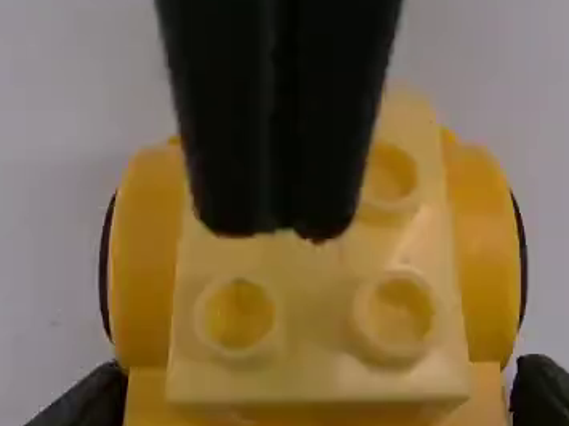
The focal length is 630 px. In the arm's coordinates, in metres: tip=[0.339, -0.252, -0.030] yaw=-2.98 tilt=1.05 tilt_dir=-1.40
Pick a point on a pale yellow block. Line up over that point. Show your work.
Pale yellow block: pixel (316, 338)
Where the gripper would land: (324, 394)
Gap right in the picture ~ 0.001 m
Gap up in the picture ~ -0.001 m
Picture right, in the arm's axes = (cos(yaw), sin(yaw)) = (cos(-2.98), sin(-2.98)) = (-0.987, -0.161)
Picture up, in the arm's axes = (-sin(yaw), cos(yaw)) = (0.161, -0.987)
Move = gap right * picture right + gap up * picture up = 0.001 * (-0.987, -0.161) + (-0.001) * (0.161, -0.987) = (-0.001, 0.001) m
New position = tip + move = (0.339, -0.252) + (-0.001, 0.001) = (0.338, -0.251) m
Length of the move = sqrt((-0.001)**2 + 0.001**2) = 0.001 m
Lined up before moving (within 0.02 m)? 0.001 < 0.02, so yes
